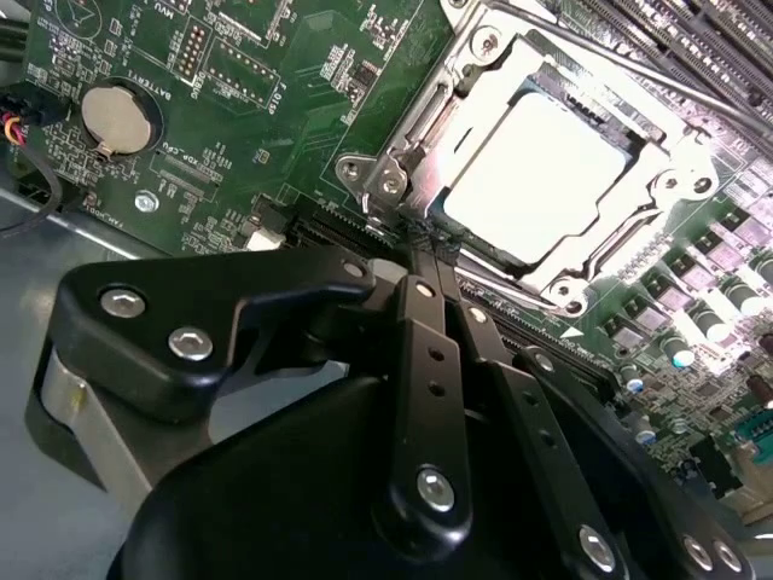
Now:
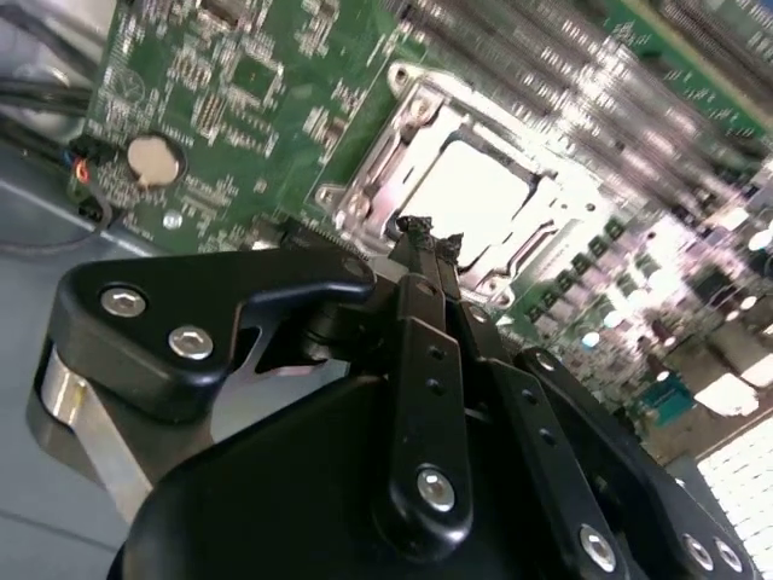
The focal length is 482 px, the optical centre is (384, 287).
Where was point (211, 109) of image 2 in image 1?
[195, 46]
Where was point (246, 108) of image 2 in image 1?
[243, 44]
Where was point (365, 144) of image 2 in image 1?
[404, 97]
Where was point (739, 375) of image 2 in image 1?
out of view
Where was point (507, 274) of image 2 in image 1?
[584, 275]
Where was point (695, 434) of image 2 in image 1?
out of view
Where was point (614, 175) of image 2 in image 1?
[741, 140]
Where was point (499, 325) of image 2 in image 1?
[565, 337]
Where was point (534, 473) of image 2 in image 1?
on the gripper
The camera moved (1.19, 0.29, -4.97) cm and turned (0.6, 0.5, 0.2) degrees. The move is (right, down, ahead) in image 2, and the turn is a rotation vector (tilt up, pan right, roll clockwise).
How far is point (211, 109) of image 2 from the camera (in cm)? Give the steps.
In image 1: (195, 46)
Lens distortion: small
Corrected for the turn = (195, 46) rotated by (-0.6, -0.5, -0.2) degrees = (190, 52)
Parallax in y = 52 - 109 = -57 px
Pixels from centre = 52 - 287 = -235 px
Depth = (focal length * move down - pixels from centre * move ahead) / parallax = (482 * 0.29 - (-235) * (-4.97)) / (-57) = (139.78 - 1167.95) / (-57) = -1028.17 / (-57) = 18.0 cm
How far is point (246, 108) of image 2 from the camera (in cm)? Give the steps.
In image 1: (243, 44)
Lens distortion: small
Corrected for the turn = (243, 44) rotated by (-0.6, -0.5, -0.2) degrees = (238, 50)
Parallax in y = 50 - 108 = -58 px
Pixels from centre = 50 - 287 = -237 px
Depth = (focal length * move down - pixels from centre * move ahead) / parallax = (482 * 0.29 - (-237) * (-4.97)) / (-58) = (139.78 - 1177.89) / (-58) = -1038.11 / (-58) = 17.9 cm
